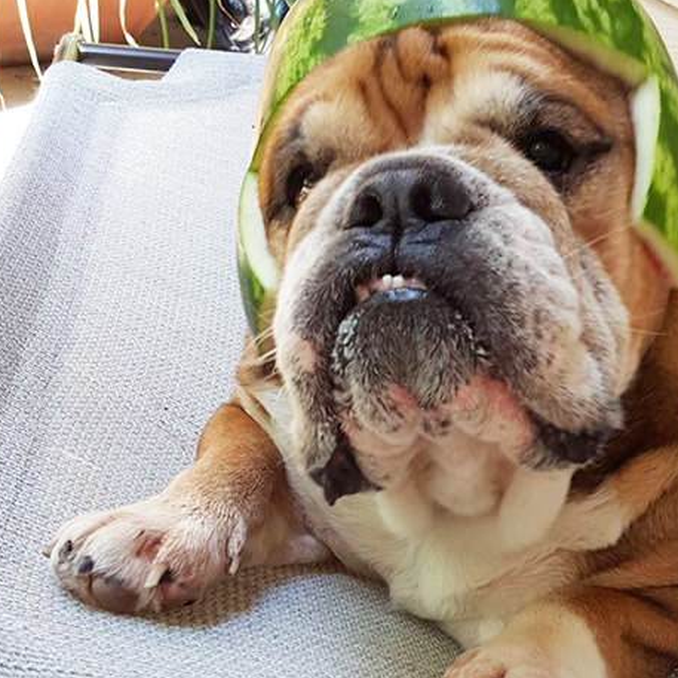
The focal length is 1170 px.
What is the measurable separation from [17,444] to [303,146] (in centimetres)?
42

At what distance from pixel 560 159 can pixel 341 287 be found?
178 mm

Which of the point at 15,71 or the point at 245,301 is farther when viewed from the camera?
the point at 15,71

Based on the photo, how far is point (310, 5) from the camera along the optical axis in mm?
803

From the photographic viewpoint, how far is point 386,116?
29.5 inches

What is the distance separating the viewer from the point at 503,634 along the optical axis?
805 millimetres

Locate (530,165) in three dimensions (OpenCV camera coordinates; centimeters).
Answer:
(12, -11, 73)

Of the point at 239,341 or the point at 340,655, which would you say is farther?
the point at 239,341

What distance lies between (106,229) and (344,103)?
71 centimetres

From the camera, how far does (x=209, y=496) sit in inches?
34.7

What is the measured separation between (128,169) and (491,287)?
996 mm

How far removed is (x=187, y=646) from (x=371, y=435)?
0.22 metres

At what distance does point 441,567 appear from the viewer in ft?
2.81

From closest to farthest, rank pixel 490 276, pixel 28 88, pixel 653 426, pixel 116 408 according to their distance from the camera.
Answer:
1. pixel 490 276
2. pixel 653 426
3. pixel 116 408
4. pixel 28 88

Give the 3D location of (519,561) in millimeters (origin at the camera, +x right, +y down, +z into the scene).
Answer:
(130, 160, 839)

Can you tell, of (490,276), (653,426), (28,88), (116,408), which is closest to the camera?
(490,276)

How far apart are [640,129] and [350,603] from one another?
0.41 m

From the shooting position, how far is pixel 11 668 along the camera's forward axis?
0.77 metres

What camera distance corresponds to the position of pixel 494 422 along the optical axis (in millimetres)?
685

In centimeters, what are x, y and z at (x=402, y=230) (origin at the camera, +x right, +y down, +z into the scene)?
(4, -6, 67)

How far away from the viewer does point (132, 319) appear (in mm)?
1266

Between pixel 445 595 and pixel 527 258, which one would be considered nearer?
pixel 527 258

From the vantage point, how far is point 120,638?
31.7 inches
